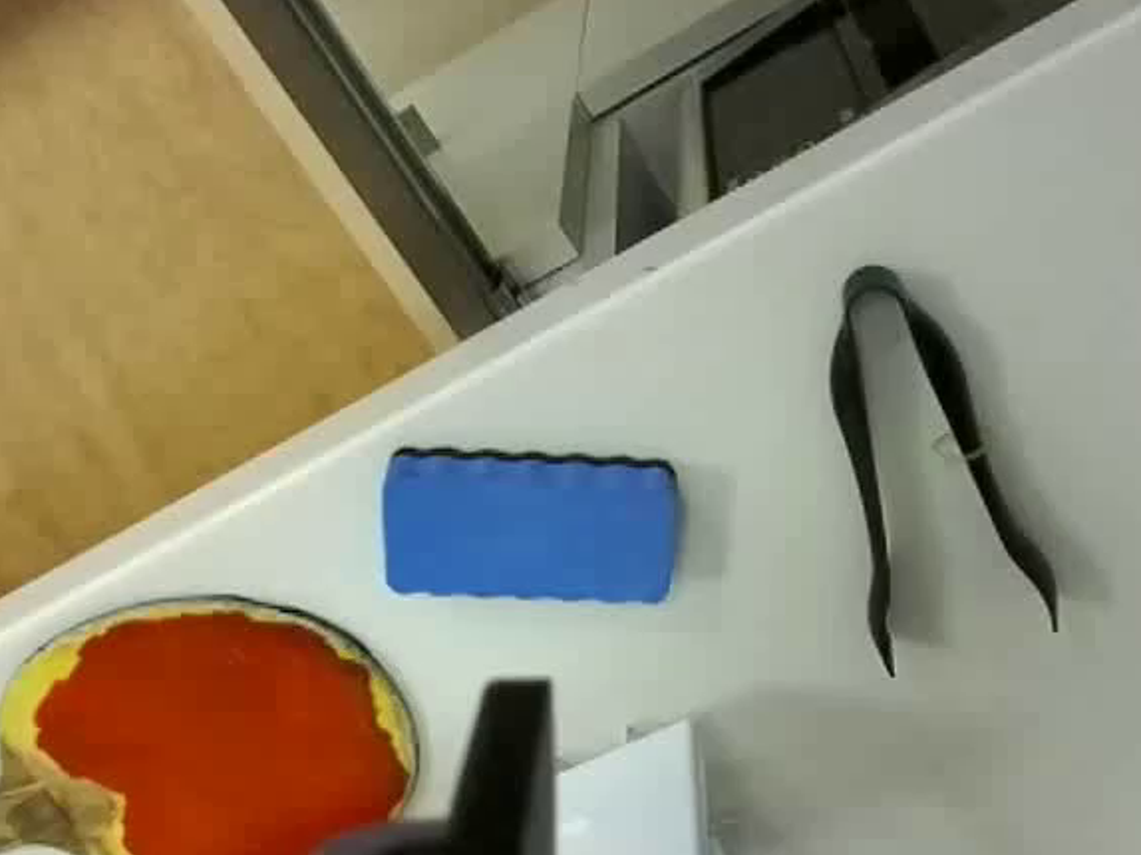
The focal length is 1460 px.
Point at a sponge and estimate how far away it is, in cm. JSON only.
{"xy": [533, 531], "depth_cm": 52.5}
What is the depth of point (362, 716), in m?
0.589
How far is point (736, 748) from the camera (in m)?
0.622
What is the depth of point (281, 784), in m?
0.594
